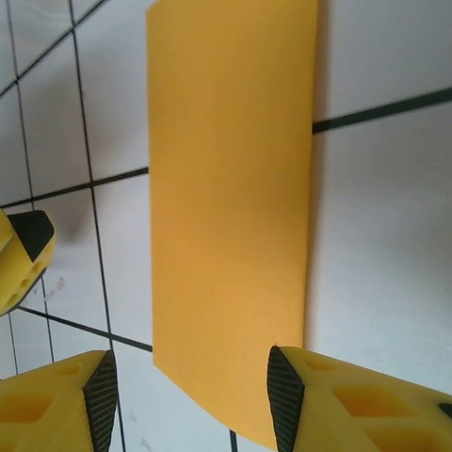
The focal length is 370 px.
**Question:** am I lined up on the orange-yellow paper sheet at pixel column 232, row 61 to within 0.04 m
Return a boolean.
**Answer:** false

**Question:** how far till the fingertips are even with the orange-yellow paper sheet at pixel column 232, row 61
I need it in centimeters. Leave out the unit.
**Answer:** 9.7

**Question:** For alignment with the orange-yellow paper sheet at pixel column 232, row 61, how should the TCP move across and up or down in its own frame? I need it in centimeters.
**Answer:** right: 1.7 / up: 6.6

